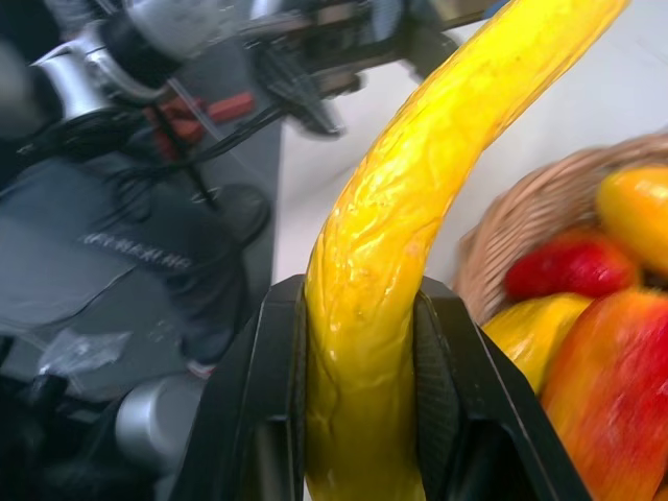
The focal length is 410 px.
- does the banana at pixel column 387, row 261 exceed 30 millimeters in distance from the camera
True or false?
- true
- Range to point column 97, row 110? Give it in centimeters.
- roughly 28.4 centimeters
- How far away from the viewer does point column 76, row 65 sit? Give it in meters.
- roughly 0.276 meters
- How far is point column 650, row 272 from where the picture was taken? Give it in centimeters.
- roughly 21.5 centimeters
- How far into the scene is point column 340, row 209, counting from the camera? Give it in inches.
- roughly 3.2 inches
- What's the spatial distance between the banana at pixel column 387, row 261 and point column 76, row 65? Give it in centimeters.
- roughly 30.1 centimeters
